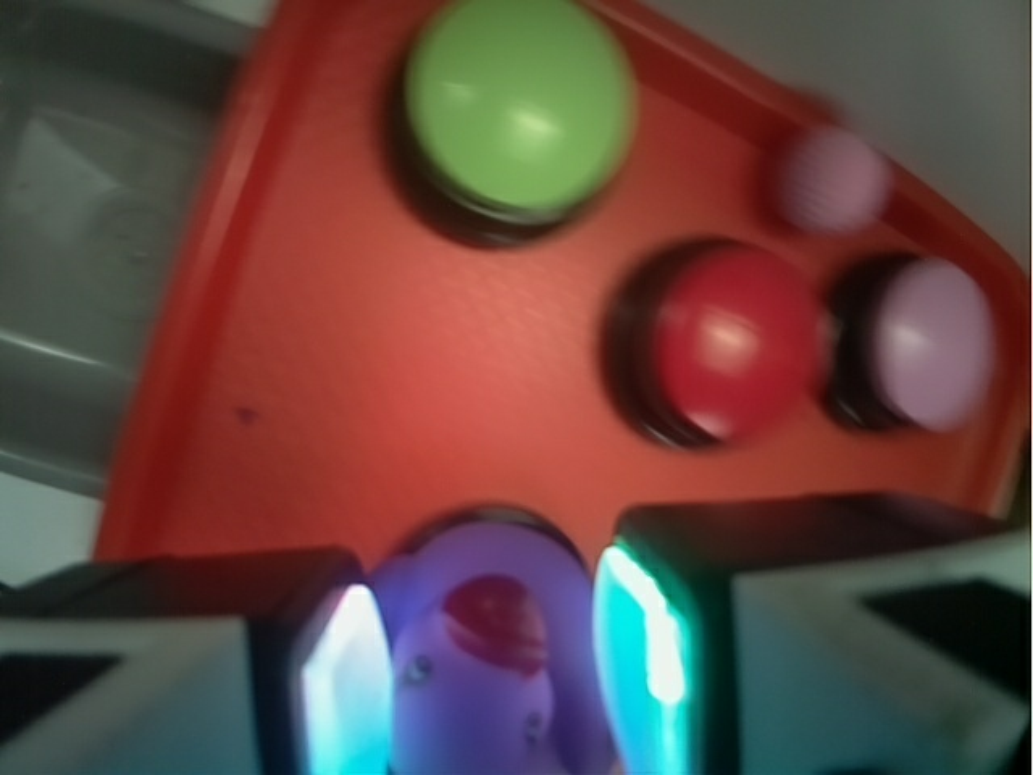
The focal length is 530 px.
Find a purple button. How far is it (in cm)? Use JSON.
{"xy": [486, 548], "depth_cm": 17.8}
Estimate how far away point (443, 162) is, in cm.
16.2
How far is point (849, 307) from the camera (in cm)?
22.0
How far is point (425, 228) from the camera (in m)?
0.19
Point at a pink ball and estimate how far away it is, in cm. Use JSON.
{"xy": [827, 180], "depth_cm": 19.6}
